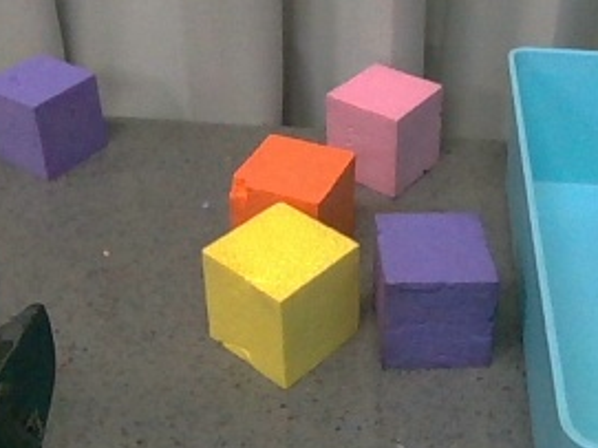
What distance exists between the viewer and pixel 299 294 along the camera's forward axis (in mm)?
439

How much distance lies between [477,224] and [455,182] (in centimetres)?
15.5

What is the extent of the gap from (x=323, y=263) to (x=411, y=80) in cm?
21.7

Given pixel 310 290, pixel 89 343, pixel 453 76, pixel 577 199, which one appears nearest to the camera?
pixel 310 290

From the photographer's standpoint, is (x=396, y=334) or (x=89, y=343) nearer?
(x=396, y=334)

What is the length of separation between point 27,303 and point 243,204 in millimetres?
139

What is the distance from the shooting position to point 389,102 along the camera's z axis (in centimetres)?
59.2

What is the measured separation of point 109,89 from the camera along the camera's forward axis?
705 millimetres

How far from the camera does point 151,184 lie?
625 millimetres

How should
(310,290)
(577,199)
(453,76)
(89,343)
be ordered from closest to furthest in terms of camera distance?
(310,290), (89,343), (577,199), (453,76)

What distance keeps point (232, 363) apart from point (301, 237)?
0.257ft

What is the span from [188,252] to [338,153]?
115 mm

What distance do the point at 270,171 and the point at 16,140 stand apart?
0.215 meters

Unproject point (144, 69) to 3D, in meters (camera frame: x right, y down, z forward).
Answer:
(-0.121, -0.121, 0.683)

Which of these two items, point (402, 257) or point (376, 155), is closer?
point (402, 257)

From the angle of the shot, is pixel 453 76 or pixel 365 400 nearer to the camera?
pixel 365 400

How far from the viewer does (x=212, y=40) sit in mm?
650

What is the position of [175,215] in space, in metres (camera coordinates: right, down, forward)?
(-0.082, -0.007, 0.595)

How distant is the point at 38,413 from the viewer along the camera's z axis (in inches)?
3.86

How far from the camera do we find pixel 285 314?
1.438 feet

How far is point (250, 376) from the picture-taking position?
47.6 cm

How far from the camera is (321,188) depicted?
50.3cm

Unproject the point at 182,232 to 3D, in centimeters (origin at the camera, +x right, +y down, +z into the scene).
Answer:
(-7.6, 0.5, 57.9)
